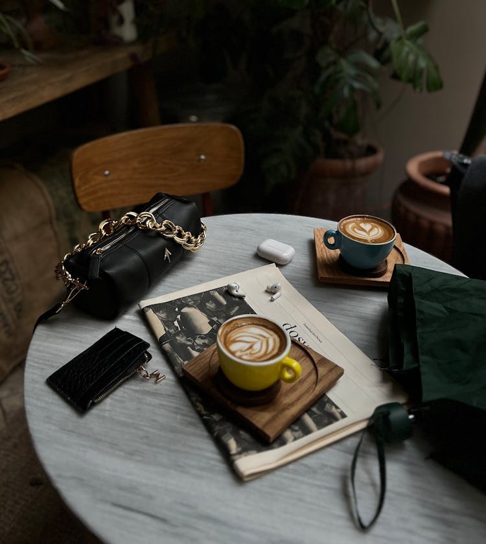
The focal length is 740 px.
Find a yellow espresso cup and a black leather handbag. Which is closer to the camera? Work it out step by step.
Yellow espresso cup: pixel (255, 353), depth ≈ 85.3 cm
Black leather handbag: pixel (129, 256), depth ≈ 101.1 cm
Comparison: 85.3 < 101.1
Answer: yellow espresso cup
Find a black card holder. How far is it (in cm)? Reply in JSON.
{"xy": [100, 369], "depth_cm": 90.9}
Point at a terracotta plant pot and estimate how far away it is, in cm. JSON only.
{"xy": [425, 205], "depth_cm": 190.0}
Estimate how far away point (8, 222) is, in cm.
163.1
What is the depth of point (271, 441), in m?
0.826
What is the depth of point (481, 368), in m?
0.845
